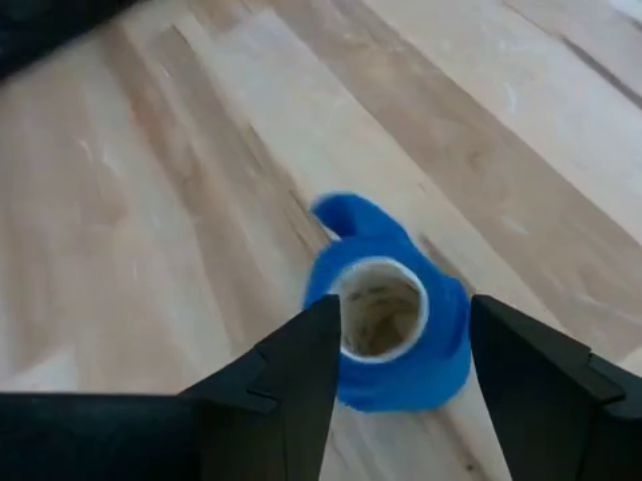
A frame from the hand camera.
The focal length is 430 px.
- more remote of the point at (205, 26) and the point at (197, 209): the point at (205, 26)
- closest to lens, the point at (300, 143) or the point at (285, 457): the point at (285, 457)
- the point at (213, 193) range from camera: 22.6 centimeters
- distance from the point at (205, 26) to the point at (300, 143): 13.0 centimeters
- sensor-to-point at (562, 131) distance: 18.3 centimeters
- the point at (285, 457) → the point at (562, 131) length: 18.3 centimeters
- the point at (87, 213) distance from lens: 24.5 centimeters
